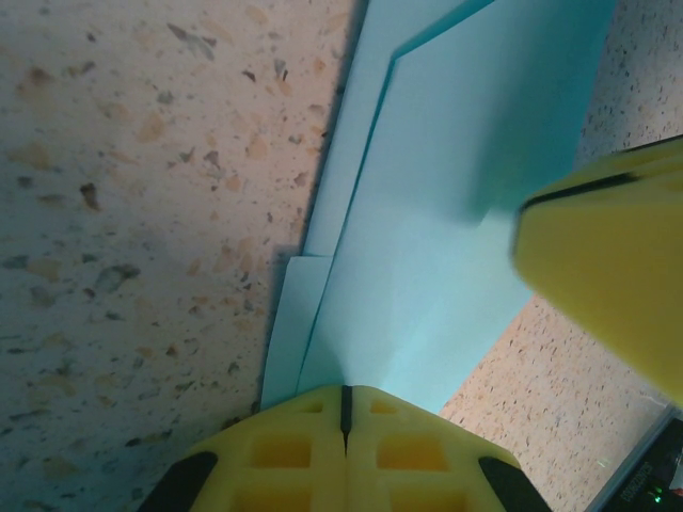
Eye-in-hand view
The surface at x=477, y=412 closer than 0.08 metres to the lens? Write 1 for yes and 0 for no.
0
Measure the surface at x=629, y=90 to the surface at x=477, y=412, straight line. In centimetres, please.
My estimate is 12.6 centimetres.
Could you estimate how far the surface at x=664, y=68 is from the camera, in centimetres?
The camera is 16.1 centimetres from the surface at x=664, y=68.
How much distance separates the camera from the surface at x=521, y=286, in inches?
Its depth is about 5.3 inches.
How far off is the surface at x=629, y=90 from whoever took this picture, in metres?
Maybe 0.148 metres.
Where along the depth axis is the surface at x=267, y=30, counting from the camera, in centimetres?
The surface at x=267, y=30 sits about 6.4 centimetres away.
